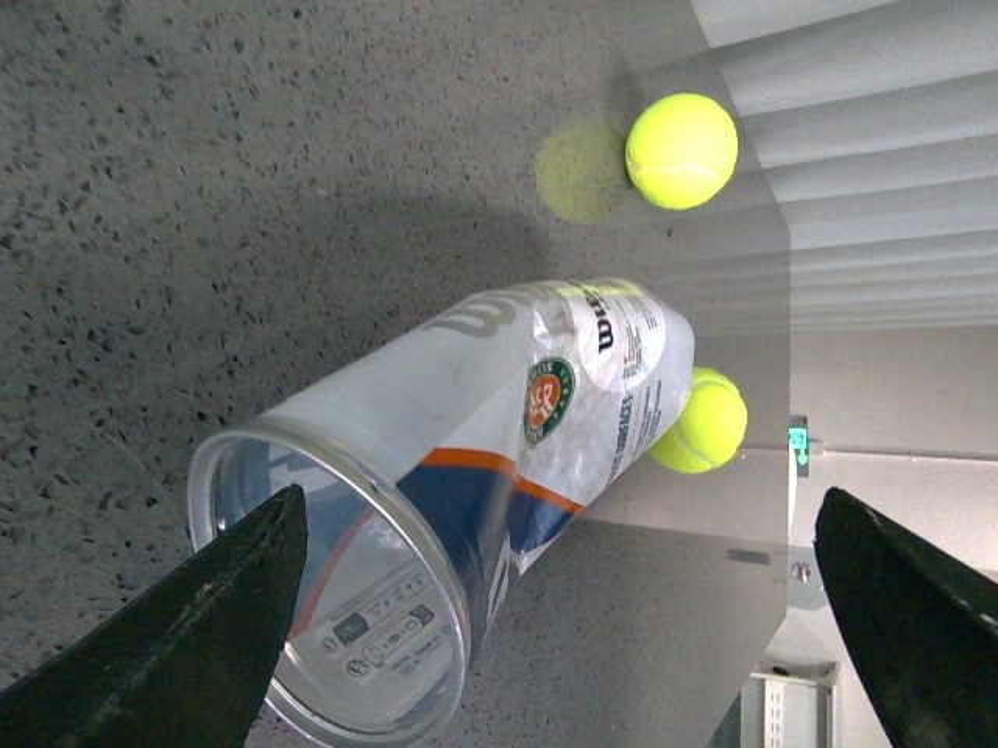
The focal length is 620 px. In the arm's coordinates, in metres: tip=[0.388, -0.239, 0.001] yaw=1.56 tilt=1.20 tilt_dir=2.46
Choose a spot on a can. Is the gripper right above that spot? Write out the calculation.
Can: pixel (445, 455)
Going straight down, the gripper lands at: (437, 517)
Offset right in the picture ≈ 0.006 m
Offset up in the picture ≈ 0.012 m
Picture right, in the arm's axes = (cos(yaw), sin(yaw)) = (cos(1.56), sin(1.56)) = (0.011, 1.000)
Picture up, in the arm's axes = (-sin(yaw), cos(yaw)) = (-1.000, 0.011)
Move = offset right · picture right + offset up · picture up = 0.006 · (0.011, 1.000) + 0.012 · (-1.000, 0.011) = (-0.012, 0.006) m
Goal = tip + move = (0.388, -0.239) + (-0.012, 0.006) = (0.376, -0.233) m
Distance to move = √((-0.012)² + 0.006²) = 0.013 m
Lined up (within 0.02 m)? 0.013 < 0.02, so yes
